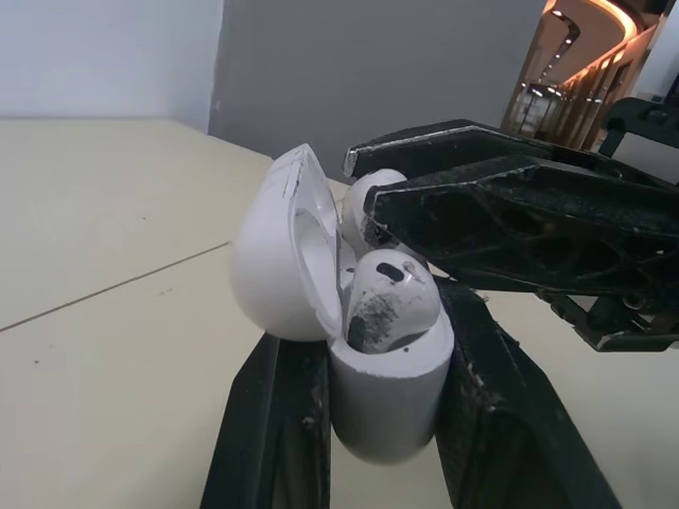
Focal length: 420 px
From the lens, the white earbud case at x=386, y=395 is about 6.1 cm away.
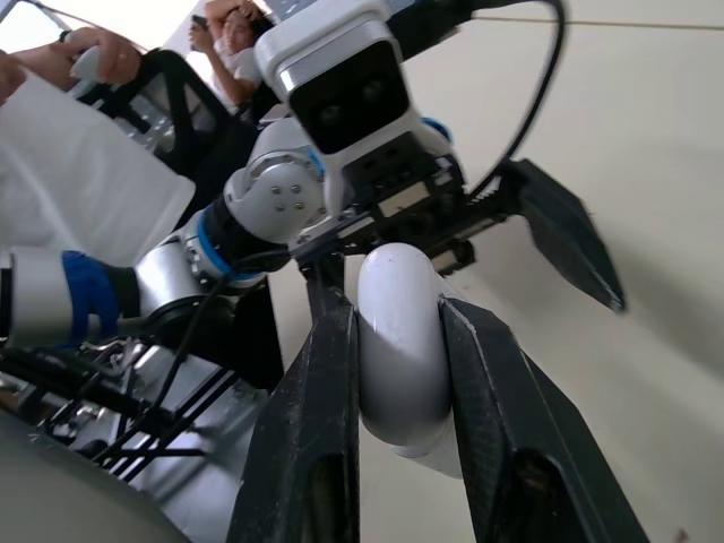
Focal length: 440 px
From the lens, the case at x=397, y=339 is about 8.3 cm away.
